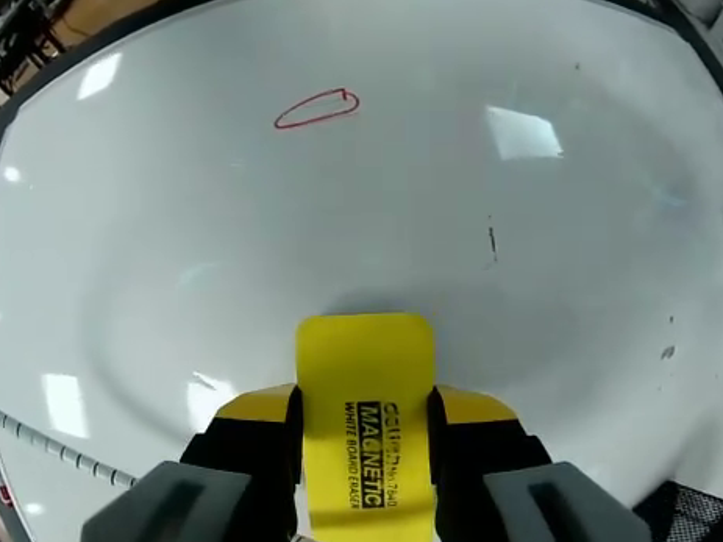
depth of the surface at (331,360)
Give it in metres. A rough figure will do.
~0.10 metres
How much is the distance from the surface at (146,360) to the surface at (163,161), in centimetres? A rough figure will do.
~11 centimetres
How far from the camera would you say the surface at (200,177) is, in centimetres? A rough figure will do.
~15 centimetres
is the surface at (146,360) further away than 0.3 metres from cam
no
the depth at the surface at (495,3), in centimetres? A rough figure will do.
~18 centimetres
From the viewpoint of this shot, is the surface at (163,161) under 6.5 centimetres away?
no
